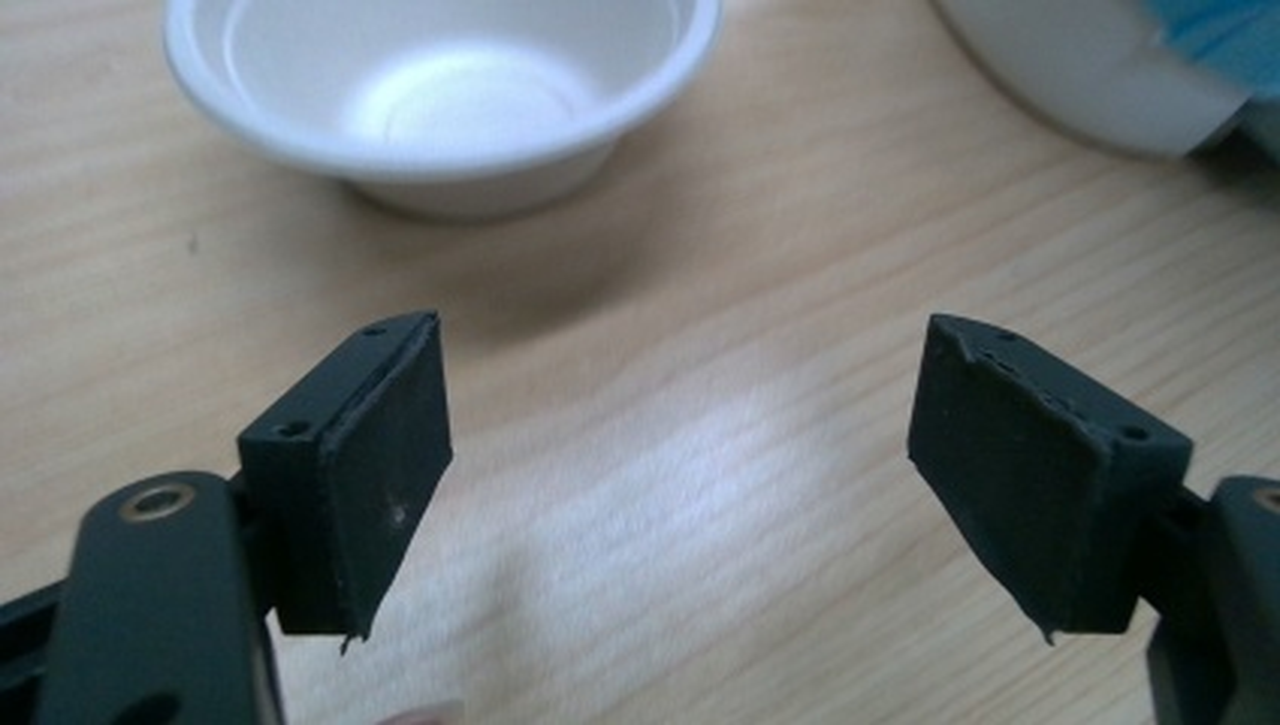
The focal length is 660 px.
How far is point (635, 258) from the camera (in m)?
0.18
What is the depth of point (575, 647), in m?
0.12
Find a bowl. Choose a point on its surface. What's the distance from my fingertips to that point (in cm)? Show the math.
Where the fingertips would meet: pixel (698, 374), depth ≈ 11.2 cm
Bowl: pixel (460, 104), depth ≈ 20.6 cm
Forward = object depth - fingertip depth = 20.6 - 11.2 = 9.4 cm
Right of the fingertips ≈ -6.7 cm
Down from the fingertips ≈ -8.4 cm
Straight-line distance = sqrt(forward^2 + right^2 + down^2) = sqrt(9.4^2 + (-6.7)^2 + (-8.4)^2) = 14.3 cm
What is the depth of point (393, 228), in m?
0.18
